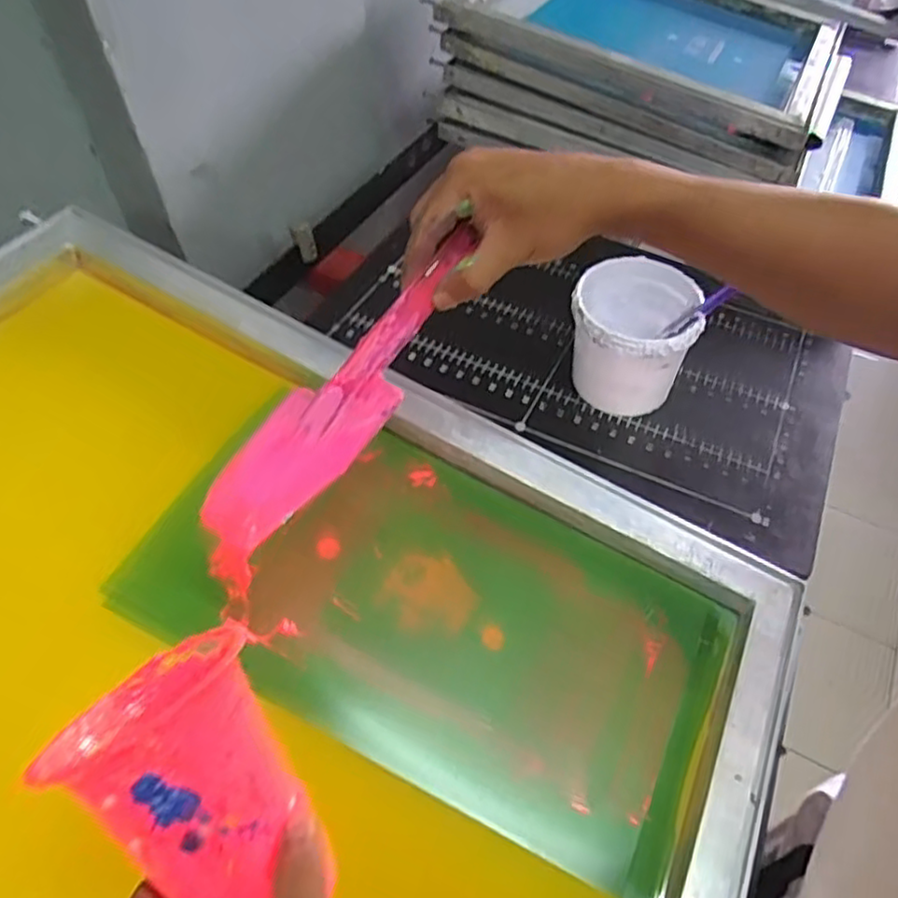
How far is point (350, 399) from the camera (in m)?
0.394
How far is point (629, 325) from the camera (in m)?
0.669
